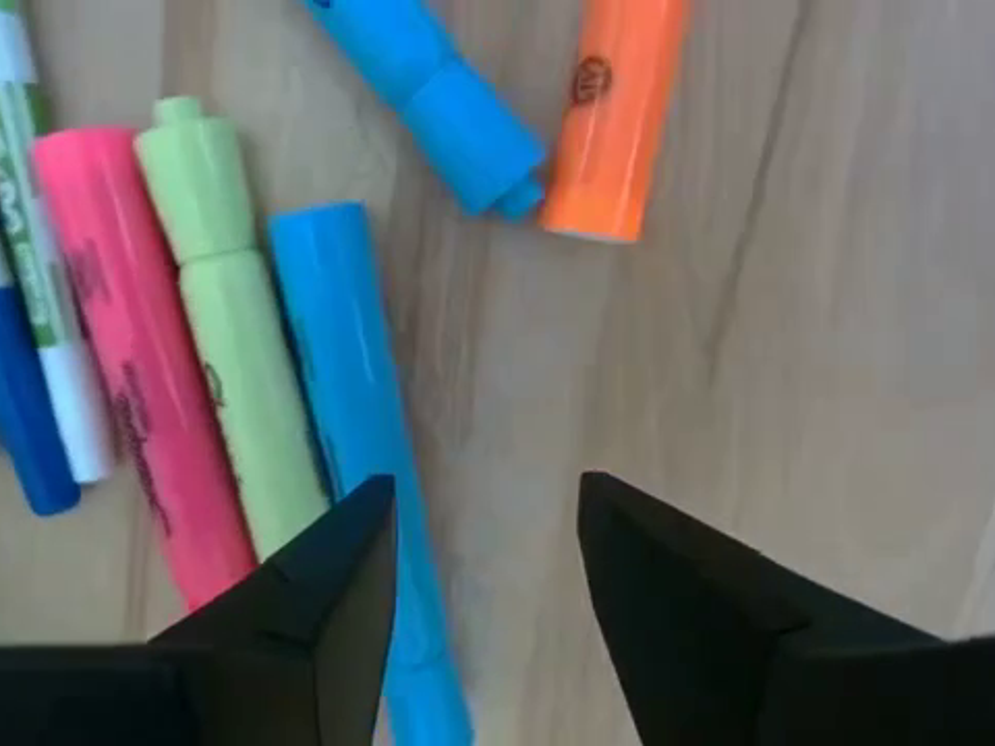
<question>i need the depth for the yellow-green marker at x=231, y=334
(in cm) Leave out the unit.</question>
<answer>13</answer>
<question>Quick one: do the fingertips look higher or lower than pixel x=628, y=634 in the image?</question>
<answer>higher</answer>
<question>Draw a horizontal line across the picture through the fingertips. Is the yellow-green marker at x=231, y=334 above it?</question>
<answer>yes</answer>
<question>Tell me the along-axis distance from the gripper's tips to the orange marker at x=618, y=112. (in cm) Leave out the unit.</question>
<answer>3</answer>
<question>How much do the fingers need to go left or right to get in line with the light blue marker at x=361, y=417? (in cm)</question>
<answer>2 left</answer>
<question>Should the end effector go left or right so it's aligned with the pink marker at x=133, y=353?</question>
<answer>left</answer>
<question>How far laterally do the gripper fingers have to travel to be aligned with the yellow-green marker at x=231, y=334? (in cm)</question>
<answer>5 left</answer>
